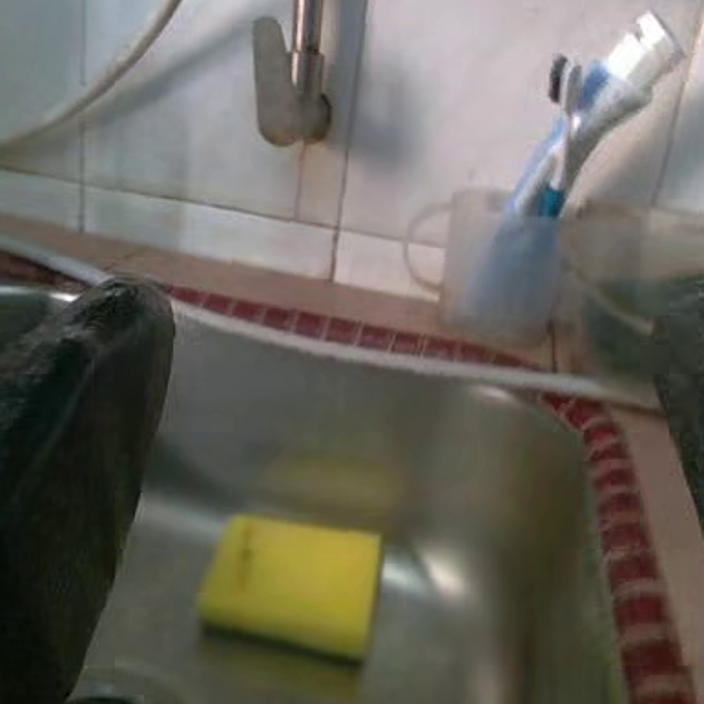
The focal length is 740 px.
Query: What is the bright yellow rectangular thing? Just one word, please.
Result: Sponge
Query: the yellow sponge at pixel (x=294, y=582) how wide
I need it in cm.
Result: 9.7
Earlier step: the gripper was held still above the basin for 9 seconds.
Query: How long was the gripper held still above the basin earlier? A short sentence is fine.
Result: It was held still for 9 seconds.
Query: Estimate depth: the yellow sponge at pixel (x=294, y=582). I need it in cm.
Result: 41.2
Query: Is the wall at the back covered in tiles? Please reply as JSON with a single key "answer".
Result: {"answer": "yes"}
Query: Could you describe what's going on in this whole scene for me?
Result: The view looks down into a metal sink edged with red tiles, with something yellow and block-shaped lying in it. Behind the sink are a pale tiled wall with a metal fixture and a translucent mug holding brushing supplies. Dark gripper fingers reach in from the left and right edges.
